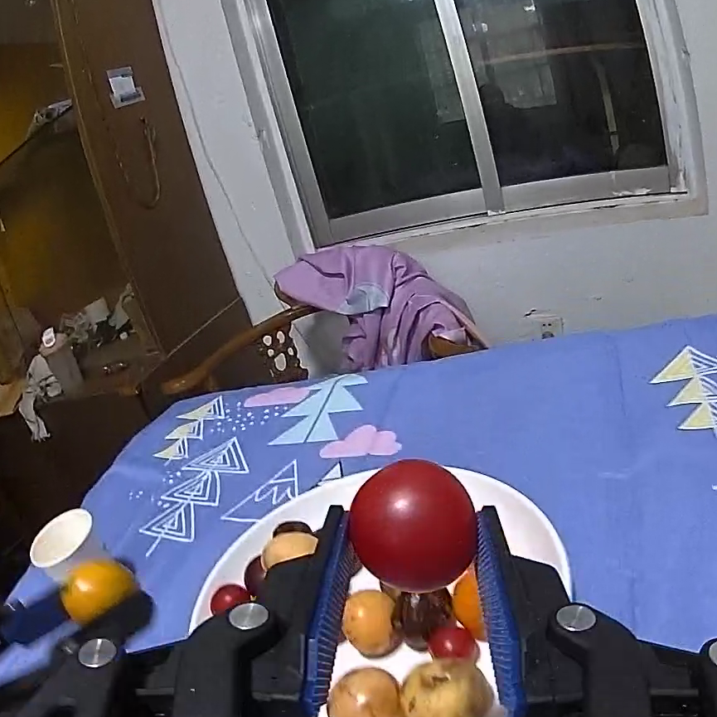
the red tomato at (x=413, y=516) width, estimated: 0.03 m
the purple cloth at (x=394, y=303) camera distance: 1.10 m
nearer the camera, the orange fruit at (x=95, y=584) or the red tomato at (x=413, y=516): The red tomato
